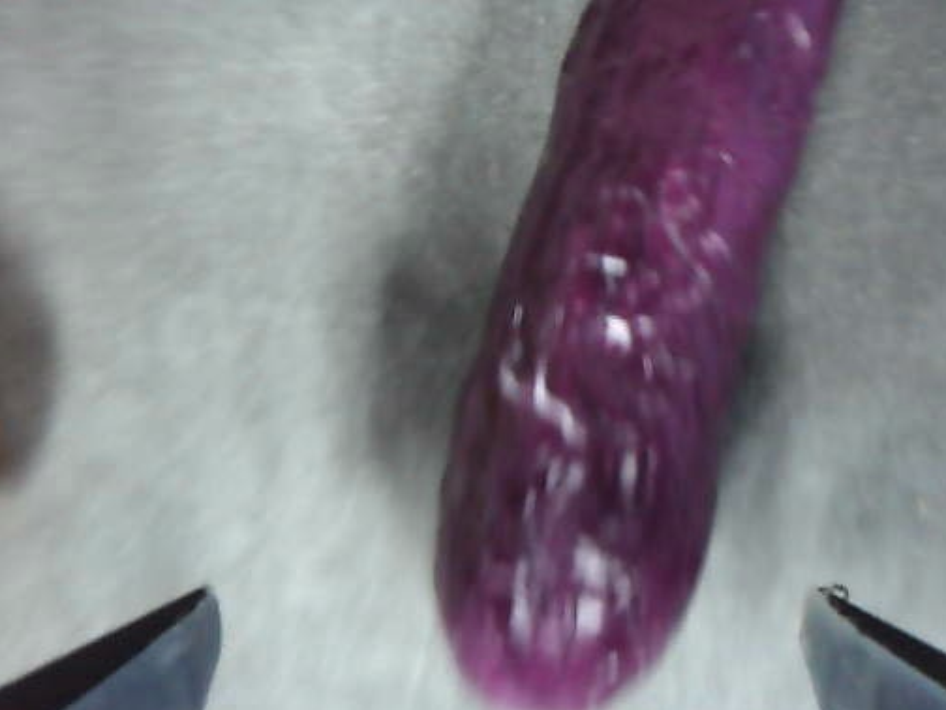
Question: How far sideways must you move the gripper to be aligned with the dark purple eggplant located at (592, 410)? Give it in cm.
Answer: Right by 1.0 centimetres.

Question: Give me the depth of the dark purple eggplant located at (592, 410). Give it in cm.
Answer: ~11.8 centimetres.

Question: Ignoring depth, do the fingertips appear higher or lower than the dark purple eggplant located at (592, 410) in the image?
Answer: Lower.

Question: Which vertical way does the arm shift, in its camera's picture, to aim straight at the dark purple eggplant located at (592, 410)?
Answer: Up.

